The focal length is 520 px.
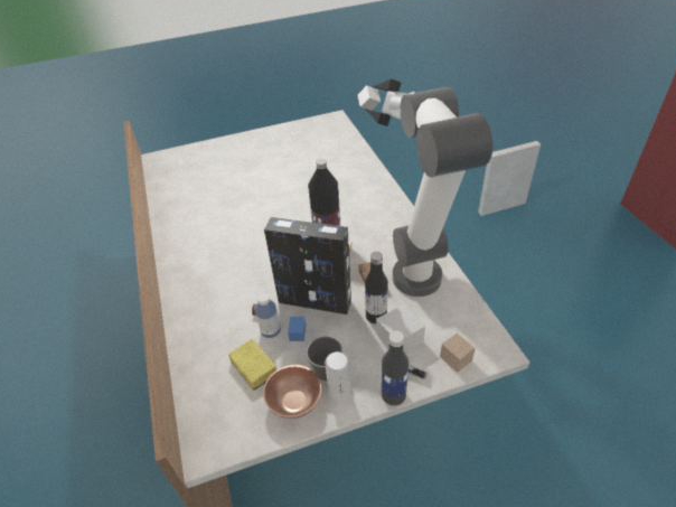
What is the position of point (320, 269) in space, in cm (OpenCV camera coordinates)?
(-4.4, 4.0, 131.8)

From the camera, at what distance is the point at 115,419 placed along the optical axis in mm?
2089

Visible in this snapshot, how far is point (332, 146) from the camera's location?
2.041 metres

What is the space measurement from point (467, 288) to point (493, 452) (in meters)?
0.807

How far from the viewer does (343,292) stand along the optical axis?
136.0 centimetres

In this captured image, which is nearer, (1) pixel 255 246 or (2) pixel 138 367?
(1) pixel 255 246

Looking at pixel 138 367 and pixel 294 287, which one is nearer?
pixel 294 287

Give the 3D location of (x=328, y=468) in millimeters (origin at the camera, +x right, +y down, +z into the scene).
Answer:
(-35, 795, 1902)

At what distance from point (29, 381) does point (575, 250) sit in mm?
2663

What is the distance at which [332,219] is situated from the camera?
1.515m

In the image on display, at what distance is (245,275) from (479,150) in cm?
81.5

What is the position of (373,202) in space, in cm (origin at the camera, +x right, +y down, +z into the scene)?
(12.1, -17.7, 177.4)

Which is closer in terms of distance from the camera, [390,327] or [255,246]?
[390,327]

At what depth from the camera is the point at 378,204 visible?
5.787ft

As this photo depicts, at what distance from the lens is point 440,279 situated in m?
1.456

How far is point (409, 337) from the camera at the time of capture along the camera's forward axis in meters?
1.286

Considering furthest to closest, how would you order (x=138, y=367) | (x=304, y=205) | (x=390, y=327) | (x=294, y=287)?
(x=138, y=367)
(x=304, y=205)
(x=294, y=287)
(x=390, y=327)

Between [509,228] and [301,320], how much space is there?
178.2cm

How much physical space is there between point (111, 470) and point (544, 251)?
2.211 m

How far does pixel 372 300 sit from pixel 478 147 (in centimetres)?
49.3

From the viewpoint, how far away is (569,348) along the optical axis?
2.226 meters

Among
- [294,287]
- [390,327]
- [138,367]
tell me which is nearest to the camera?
[390,327]

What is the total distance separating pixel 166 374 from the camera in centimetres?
125.4
